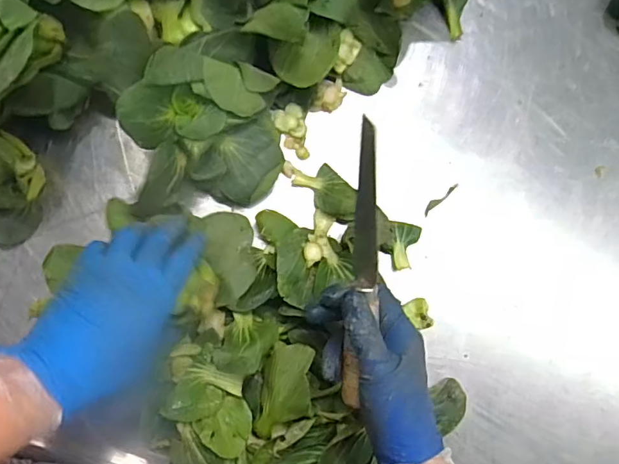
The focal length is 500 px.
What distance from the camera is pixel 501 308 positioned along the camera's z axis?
1.490ft

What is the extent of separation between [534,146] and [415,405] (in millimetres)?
285

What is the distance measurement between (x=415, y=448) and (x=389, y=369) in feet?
0.19

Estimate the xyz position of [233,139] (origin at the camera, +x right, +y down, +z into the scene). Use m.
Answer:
(-0.064, -0.078, 0.428)

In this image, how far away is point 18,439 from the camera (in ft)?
0.88

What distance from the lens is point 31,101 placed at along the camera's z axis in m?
0.39

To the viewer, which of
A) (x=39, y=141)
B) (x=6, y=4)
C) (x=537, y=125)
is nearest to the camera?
(x=6, y=4)

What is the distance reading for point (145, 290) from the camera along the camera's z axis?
340 millimetres

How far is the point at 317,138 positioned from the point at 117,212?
0.601ft

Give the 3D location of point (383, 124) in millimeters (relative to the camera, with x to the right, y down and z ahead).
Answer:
(68, -98, 461)

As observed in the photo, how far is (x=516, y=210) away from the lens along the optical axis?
0.46 meters

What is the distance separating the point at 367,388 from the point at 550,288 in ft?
0.80

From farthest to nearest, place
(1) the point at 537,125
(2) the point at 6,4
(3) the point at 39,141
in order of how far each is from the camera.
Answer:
(1) the point at 537,125 > (3) the point at 39,141 > (2) the point at 6,4

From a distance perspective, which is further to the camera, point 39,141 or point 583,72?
point 583,72

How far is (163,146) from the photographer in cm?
39.0

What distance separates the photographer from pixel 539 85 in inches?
18.83

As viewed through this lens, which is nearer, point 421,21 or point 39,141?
point 39,141

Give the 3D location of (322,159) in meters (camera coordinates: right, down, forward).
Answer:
(0.012, -0.065, 0.453)

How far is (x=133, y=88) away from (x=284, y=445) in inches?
11.59

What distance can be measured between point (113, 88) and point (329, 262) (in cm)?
20.8

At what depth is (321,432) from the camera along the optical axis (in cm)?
40.6

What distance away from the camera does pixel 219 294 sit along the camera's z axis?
16.00 inches

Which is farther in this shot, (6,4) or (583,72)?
(583,72)
